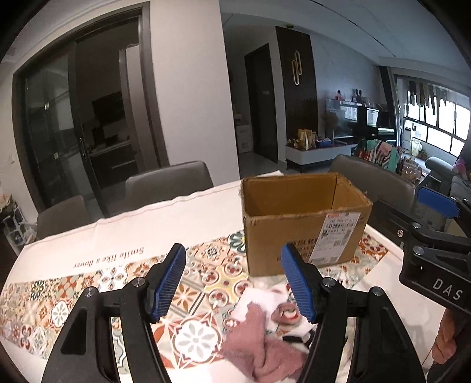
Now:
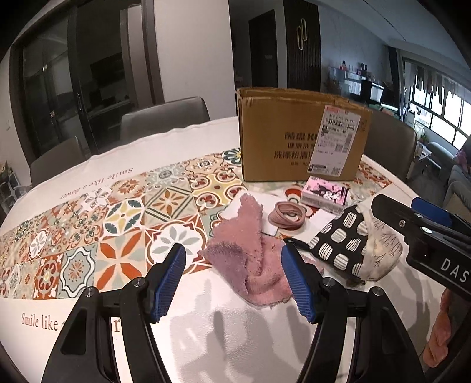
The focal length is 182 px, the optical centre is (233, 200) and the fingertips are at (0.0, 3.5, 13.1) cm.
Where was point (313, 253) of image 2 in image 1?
[305, 345]
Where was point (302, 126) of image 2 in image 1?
[303, 235]
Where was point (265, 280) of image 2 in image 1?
[267, 369]
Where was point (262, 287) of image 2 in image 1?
[264, 373]
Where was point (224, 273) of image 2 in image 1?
[237, 366]
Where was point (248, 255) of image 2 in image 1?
[254, 356]
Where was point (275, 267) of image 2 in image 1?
[275, 361]
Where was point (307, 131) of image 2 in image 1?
[307, 237]
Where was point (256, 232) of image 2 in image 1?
[260, 338]
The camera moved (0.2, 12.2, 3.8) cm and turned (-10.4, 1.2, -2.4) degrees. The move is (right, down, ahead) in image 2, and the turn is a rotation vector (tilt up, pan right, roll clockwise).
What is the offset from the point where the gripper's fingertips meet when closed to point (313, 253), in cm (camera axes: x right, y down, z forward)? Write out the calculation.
Same point in image 1: (305, 345)
Lens distortion: too large to triangulate
Estimated depth ≈ 19.6 cm
Right of the camera ≈ 9.6 cm
Down from the camera ≈ 6.4 cm
Offset = (right, down, depth) - fingertips = (9.6, 6.4, 19.6) - (0.0, 3.5, 13.1) = (9.6, 2.9, 6.5) cm
If I closed now, would that point be between the fingertips? no
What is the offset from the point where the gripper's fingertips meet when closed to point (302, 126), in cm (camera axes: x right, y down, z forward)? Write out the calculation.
Same point in image 1: (303, 235)
Lens distortion: too large to triangulate
Estimated depth ≈ 24.5 cm
Right of the camera ≈ 10.5 cm
Down from the camera ≈ -11.2 cm
Offset = (right, down, depth) - fingertips = (10.5, -11.2, 24.5) - (0.0, 3.5, 13.1) = (10.5, -14.7, 11.4) cm
If I closed now, would that point be between the fingertips? no
